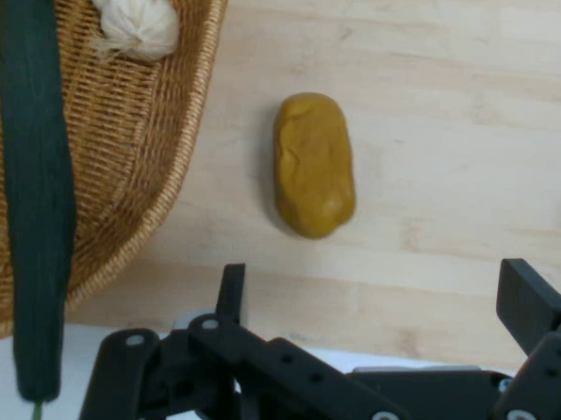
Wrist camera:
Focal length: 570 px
What is the distance between the potato at pixel (315, 165) and the cucumber at pixel (35, 196), measured point to point, in cm? Answer in a sentence.
It comes to 15.8 centimetres.
How much farther into the scene does pixel (453, 248) lie than the cucumber at pixel (35, 196), in cm? Answer in a sentence.
I'd say 8.2 centimetres.
Which has the larger distance to the camera, pixel (201, 204) or pixel (193, 115)? Answer in a sentence.
Pixel (201, 204) is further away.
Please tell me the depth of the potato at pixel (315, 165) as seen from the camera. [cm] Tell me briefly.
About 34.5 centimetres from the camera.
What's the depth of pixel (362, 294) in this frame, in cm? Answer in a sentence.
It's roughly 37.6 centimetres from the lens.
So is pixel (479, 177) further from the camera than 20 centimetres, would you say? Answer yes or no.
yes
What's the distance to pixel (533, 164) from the camera position, in cm? Answer in a sentence.
Its depth is about 40.4 centimetres.
